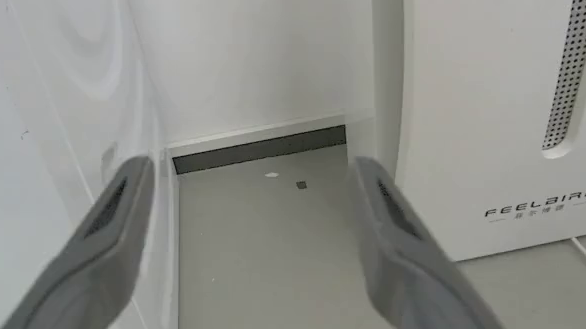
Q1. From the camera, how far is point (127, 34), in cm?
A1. Roughly 68.6 cm.

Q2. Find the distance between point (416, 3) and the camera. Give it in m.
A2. Roughly 0.449 m.

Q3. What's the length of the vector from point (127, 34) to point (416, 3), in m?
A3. Roughly 0.424 m.

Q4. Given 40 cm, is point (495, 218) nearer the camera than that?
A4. No.

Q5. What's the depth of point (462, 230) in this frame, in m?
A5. Roughly 0.650 m.

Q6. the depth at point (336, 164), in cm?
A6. Roughly 92.9 cm.

